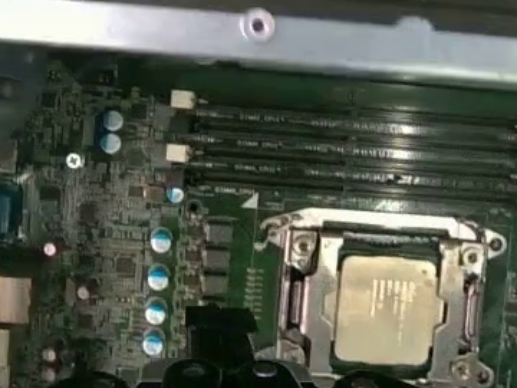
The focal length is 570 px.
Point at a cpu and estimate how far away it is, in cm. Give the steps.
Pixel: (387, 312)
Opposite edges: (337, 306), (440, 315)
Size in the image = √((440 − 337)² + (315 − 306)²) = 103 px
Actual size ≈ 4.3 cm
Distance from the camera = focal length × actual size ÷ size in the image = 570 × 4.3 ÷ 103 = 23.8 cm
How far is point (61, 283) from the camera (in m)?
0.23
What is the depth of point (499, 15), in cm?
8.4
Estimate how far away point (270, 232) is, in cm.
23.4
